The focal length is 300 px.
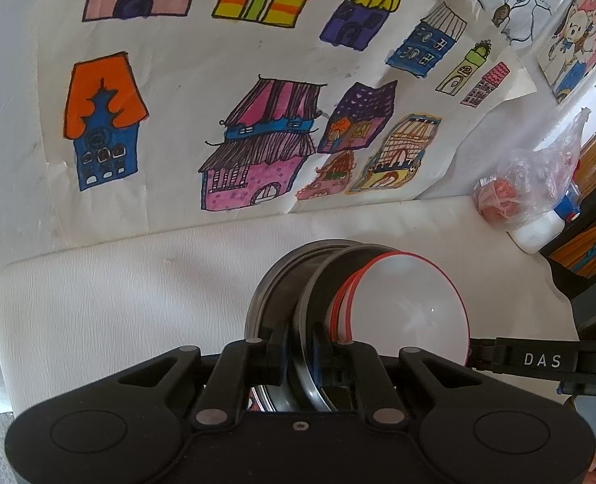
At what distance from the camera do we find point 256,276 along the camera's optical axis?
0.697 feet

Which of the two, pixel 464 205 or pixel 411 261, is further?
pixel 464 205

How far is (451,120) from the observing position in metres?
0.248

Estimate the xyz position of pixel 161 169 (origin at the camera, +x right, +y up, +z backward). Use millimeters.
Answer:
(-79, 43, -160)

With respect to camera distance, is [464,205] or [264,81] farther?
[464,205]

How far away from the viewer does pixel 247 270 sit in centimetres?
21.3

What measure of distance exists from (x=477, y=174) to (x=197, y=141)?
1.352 feet

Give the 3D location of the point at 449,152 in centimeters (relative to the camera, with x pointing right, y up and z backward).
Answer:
(17.1, 10.3, -30.1)

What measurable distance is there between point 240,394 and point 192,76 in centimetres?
13.2

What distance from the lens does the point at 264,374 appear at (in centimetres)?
9.7

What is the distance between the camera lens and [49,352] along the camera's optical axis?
0.407 ft

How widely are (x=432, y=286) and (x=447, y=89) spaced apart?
0.542 ft

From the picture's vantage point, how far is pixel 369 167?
0.841 feet

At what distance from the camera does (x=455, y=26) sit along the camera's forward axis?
14.6 cm

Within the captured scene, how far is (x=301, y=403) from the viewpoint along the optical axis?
4.95 inches

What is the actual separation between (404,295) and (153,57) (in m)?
0.177

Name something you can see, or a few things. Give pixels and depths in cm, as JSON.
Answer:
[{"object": "white cloth-covered table", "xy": [95, 302], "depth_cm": 15.5}, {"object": "steel bowl", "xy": [318, 278], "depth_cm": 15.0}, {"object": "white bottle", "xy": [540, 229], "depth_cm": 38.7}]
